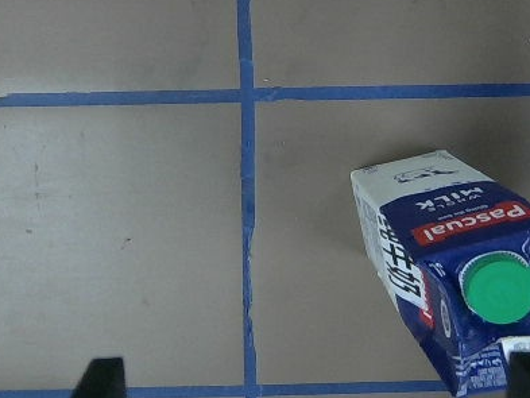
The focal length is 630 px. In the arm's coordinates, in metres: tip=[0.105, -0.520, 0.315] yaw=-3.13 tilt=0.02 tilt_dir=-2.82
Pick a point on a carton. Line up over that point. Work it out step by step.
Carton: pixel (465, 285)
Going straight down, the gripper lands at: (276, 174)
Gap right in the picture ≈ 0.081 m
Gap up in the picture ≈ -0.024 m
Picture right, in the arm's axes = (cos(yaw), sin(yaw)) = (cos(-3.13), sin(-3.13)) = (-1.000, -0.012)
Picture up, in the arm's axes = (-sin(yaw), cos(yaw)) = (0.012, -1.000)
Move = gap right × picture right + gap up × picture up = 0.081 × (-1.000, -0.012) + (-0.024) × (0.012, -1.000) = (-0.081, 0.023) m
Goal = tip + move = (0.105, -0.520) + (-0.081, 0.023) = (0.024, -0.497) m
Length of the move = √((-0.081)² + 0.023²) = 0.084 m
Lined up already (within 0.02 m)? 0.084 ≥ 0.02, so no
